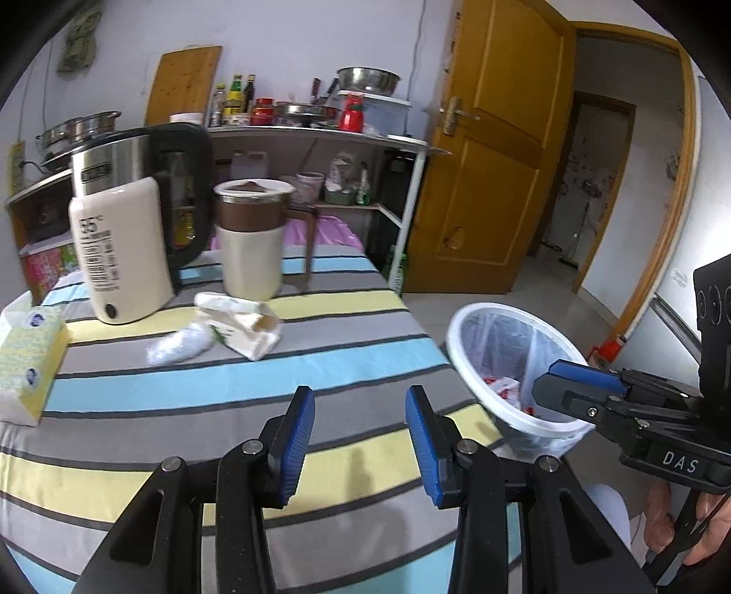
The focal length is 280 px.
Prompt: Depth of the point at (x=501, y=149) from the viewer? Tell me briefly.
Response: The depth is 102.8 cm.

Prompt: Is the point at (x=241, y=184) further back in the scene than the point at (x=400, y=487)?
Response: Yes.

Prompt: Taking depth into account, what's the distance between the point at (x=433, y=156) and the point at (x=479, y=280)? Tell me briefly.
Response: Roughly 77.2 cm in a straight line.

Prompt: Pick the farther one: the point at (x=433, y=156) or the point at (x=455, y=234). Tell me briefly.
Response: My answer is the point at (x=455, y=234).

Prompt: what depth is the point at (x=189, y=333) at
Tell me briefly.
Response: About 23.4 cm from the camera.

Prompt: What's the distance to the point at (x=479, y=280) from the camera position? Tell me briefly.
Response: 150.7 cm, roughly.

